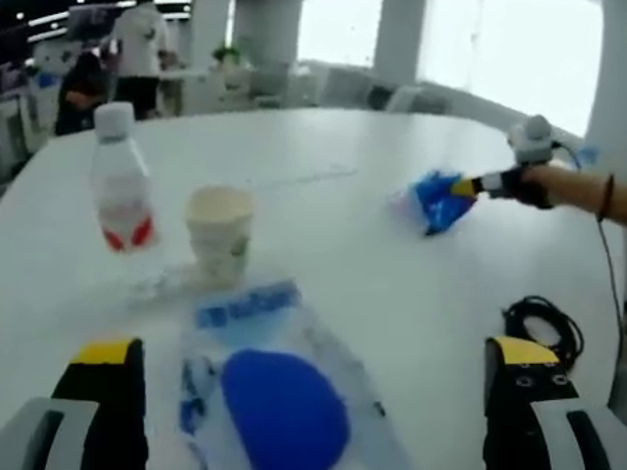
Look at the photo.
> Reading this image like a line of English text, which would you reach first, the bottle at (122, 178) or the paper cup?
the bottle
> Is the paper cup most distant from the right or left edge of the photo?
right
